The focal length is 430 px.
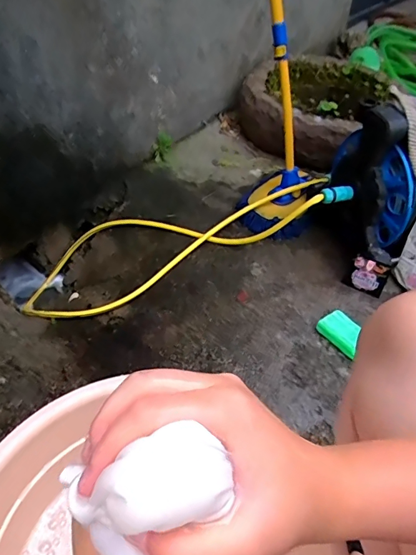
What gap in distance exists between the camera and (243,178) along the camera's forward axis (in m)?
1.222

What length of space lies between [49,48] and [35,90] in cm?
8.7

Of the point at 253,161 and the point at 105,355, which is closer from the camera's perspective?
the point at 105,355

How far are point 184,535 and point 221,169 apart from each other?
44.58 inches

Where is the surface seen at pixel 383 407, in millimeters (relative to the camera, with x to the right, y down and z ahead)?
(144, 107, 355)

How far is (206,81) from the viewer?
131.1cm

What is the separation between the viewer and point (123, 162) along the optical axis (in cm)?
115.1

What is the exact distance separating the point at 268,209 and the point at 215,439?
925 mm

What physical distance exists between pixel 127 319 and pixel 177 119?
657mm

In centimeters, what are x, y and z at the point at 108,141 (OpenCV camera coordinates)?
(-25.1, -34.3, 108.9)

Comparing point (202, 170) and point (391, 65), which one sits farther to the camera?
point (391, 65)

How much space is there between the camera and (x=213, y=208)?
1.108 meters

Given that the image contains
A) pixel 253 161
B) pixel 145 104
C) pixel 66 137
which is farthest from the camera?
pixel 253 161

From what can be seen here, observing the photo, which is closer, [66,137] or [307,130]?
[66,137]

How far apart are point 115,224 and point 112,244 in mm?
68

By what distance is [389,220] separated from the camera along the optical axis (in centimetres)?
89.7

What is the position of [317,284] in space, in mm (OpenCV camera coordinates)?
(244, 15, 962)

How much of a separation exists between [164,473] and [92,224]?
1002mm

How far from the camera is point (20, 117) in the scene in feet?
2.841

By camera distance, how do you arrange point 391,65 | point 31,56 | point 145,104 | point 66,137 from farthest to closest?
point 391,65
point 145,104
point 66,137
point 31,56

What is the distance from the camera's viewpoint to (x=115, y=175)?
1.149m

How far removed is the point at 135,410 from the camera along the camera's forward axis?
0.193 meters

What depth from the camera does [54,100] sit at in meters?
0.920
